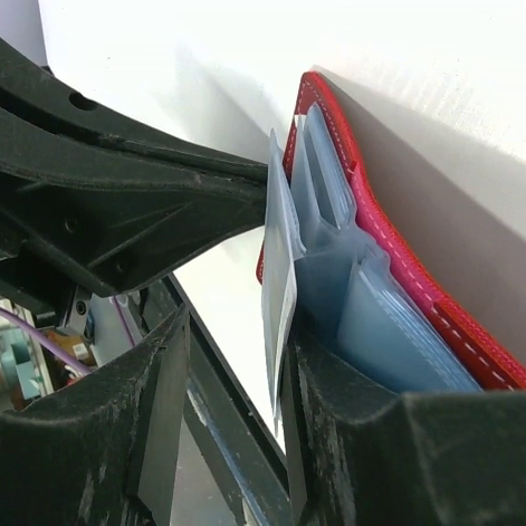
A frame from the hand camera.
How far is the red card holder at pixel (486, 359) from where the fingertips are? Use a full sentence. -> The straight-line distance between the gripper tips and the red card holder at pixel (486, 359) is 8.5cm.
